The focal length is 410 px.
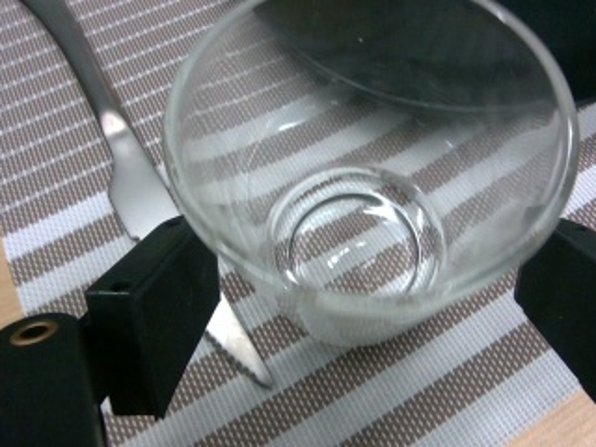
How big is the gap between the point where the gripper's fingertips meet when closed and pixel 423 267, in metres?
0.032

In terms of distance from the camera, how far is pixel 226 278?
0.491 ft

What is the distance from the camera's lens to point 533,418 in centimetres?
12.2

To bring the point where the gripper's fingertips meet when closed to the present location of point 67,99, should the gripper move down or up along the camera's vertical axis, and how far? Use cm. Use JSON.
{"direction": "up", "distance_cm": 6.3}

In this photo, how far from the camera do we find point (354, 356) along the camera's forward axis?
0.135 metres

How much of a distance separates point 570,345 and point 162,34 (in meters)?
0.207

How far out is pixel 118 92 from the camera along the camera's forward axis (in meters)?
0.189

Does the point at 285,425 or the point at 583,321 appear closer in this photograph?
the point at 583,321

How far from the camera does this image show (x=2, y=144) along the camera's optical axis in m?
0.184

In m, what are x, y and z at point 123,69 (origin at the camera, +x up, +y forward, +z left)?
(0.071, 0.194, 0.080)

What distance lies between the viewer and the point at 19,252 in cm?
16.2

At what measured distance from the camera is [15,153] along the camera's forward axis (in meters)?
0.181

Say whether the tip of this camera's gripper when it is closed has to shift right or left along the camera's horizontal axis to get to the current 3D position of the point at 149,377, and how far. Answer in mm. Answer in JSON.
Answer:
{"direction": "left", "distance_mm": 44}

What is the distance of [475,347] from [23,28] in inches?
9.89

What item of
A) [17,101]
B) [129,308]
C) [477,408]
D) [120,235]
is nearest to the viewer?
[129,308]

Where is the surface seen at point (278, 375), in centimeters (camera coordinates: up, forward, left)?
(-5.0, 13.5, 0.6)

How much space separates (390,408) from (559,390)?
56mm

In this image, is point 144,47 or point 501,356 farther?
point 144,47

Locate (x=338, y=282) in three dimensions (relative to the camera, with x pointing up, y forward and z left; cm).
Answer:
(-2.1, 14.3, -1.4)

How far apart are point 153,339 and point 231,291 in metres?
0.076

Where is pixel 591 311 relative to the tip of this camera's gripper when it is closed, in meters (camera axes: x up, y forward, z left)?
(-0.009, -0.041, -0.036)

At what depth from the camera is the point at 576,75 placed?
142 millimetres

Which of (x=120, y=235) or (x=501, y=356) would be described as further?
(x=120, y=235)

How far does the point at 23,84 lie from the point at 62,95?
2.1 centimetres

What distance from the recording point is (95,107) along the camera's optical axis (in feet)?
0.587

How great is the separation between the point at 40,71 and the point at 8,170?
0.173ft

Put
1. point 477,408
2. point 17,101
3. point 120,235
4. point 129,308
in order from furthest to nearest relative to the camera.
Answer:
point 17,101 → point 120,235 → point 477,408 → point 129,308
